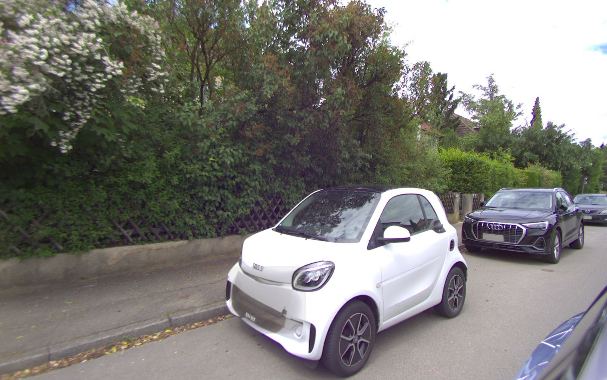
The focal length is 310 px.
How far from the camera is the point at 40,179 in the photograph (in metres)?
4.23

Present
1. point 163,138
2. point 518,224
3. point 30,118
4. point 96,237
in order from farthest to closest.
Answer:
1. point 518,224
2. point 163,138
3. point 96,237
4. point 30,118

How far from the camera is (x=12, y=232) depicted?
158 inches

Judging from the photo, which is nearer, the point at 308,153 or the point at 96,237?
the point at 96,237

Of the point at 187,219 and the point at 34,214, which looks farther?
the point at 187,219

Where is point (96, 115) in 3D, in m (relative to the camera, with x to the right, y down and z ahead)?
(-2.56, -0.86, 3.96)

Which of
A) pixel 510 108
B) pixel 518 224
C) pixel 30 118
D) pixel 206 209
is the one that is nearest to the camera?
pixel 30 118

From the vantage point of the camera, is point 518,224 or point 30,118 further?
point 518,224

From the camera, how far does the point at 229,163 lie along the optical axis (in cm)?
561

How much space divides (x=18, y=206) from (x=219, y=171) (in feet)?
8.77

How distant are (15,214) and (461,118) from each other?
135ft

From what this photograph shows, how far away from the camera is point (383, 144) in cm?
848

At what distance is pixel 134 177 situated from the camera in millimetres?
4722

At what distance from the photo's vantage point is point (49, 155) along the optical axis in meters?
4.07

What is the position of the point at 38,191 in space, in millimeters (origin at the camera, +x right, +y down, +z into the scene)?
(-3453, 60, 4145)

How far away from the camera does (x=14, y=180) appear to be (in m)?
4.10

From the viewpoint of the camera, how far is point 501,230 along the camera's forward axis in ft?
22.4

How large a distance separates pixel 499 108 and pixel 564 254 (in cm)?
2385

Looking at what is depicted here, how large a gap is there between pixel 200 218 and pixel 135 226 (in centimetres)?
104

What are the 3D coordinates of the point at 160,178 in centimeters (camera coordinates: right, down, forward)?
(-226, -12, 513)

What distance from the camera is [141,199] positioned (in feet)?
16.1

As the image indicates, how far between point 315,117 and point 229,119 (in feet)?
5.67

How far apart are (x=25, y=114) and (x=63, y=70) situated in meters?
0.80
